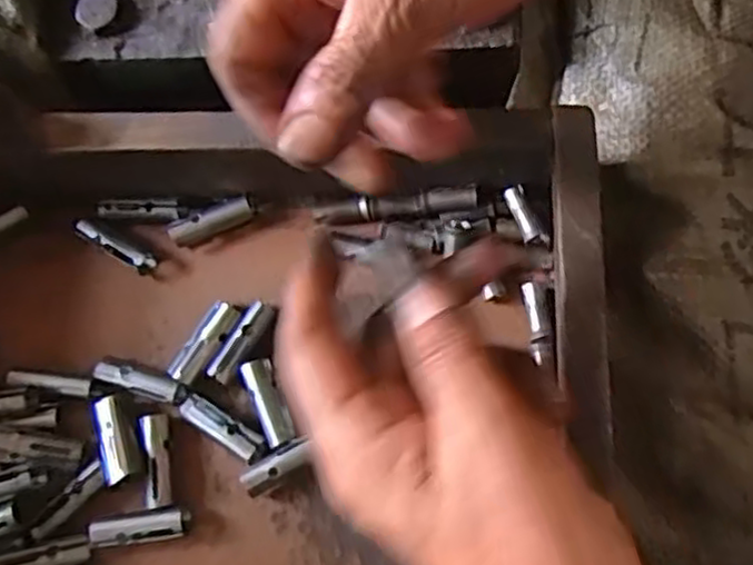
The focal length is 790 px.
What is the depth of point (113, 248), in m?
0.348
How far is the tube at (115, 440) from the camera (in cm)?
32.0
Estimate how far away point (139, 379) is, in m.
0.330
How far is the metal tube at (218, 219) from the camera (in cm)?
35.6
